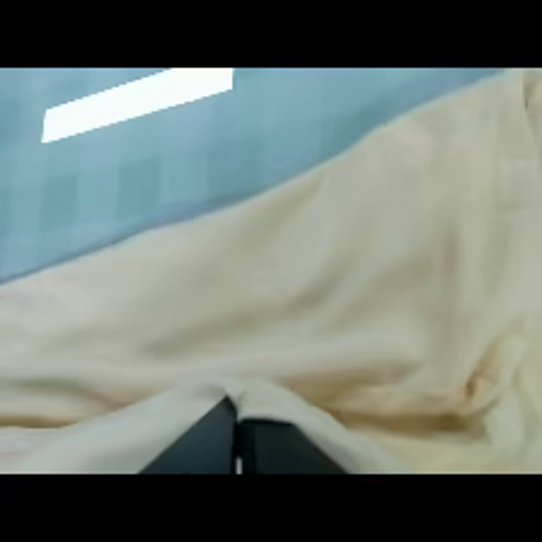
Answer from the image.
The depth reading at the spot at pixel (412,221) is 11.8 in.
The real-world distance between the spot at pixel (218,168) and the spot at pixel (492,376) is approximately 8.5 in.
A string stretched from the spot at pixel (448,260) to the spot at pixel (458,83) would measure 4.0 in.
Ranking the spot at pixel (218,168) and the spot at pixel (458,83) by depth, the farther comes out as the spot at pixel (218,168).
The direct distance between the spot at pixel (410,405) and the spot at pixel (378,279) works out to 2.7 in.
